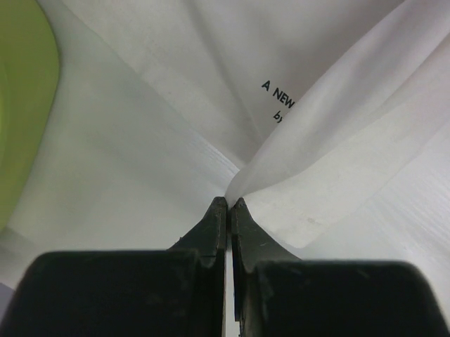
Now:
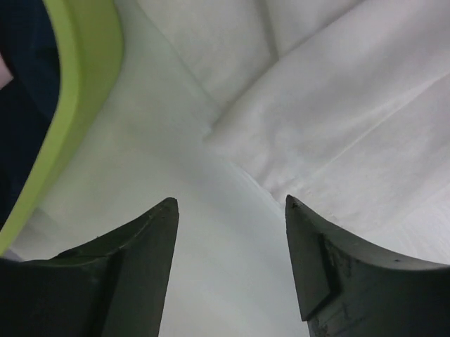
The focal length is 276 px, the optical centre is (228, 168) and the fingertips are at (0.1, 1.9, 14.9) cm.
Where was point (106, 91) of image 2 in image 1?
[46, 99]
